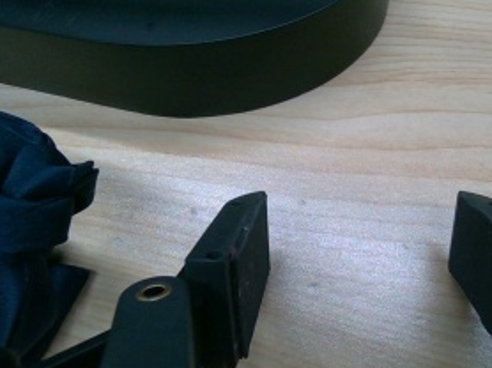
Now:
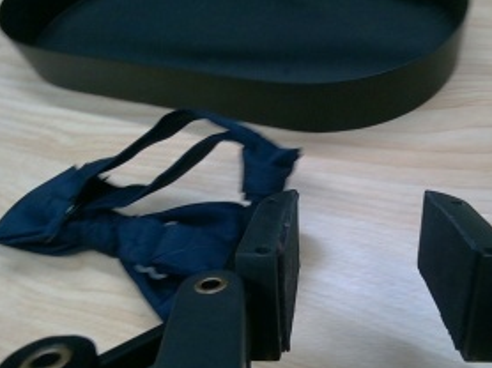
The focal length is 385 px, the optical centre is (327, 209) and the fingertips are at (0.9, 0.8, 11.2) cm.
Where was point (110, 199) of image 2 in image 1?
out of view
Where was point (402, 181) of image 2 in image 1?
[295, 191]
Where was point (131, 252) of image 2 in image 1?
out of view
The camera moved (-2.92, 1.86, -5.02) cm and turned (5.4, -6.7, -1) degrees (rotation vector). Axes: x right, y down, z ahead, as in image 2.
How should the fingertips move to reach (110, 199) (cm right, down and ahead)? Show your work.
In image 1: out of view, so can't triangulate
Depth ≈ 16.1 cm
Right of the camera = (x - centre x) · depth / focal length = (110 - 327) · 16.1 / 385 = -9.1 cm
Down from the camera = (y - centre y) · depth / focal length = (199 - 209) · 16.1 / 385 = -0.4 cm
From the fingertips = (right, down, depth) - fingertips = (-9.1, -0.4, 16.1) - (0.9, 0.8, 11.2) = (-10.0, -1.2, 4.9) cm
Between the fingers? no
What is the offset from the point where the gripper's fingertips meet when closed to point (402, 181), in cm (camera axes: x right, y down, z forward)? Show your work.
In image 1: (295, 191)
Lens distortion: small
With the camera's turn undone = (295, 191) rotated by (-5.4, 6.7, 1) degrees = (340, 227)
Shift in x = 340 - 402 = -62 px
Pixels from centre = 340 - 327 = 13 px
Depth = (focal length · move right - pixels from centre · move ahead) / shift = (385 · (-2.92) - 13 · (-5.02)) / (-62) = (-1124.2 - (-65.26)) / (-62) = -1058.94 / (-62) = 17.1 cm
Right of the camera = (x - centre x) · depth / focal length = (402 - 327) · 17.1 / 385 = 3.3 cm
Down from the camera = (y - centre y) · depth / focal length = (181 - 209) · 17.1 / 385 = -1.2 cm
From the fingertips = (right, down, depth) - fingertips = (3.3, -1.2, 17.1) - (0.9, 0.8, 11.2) = (2.4, -2.0, 5.9) cm
Between the fingers? no
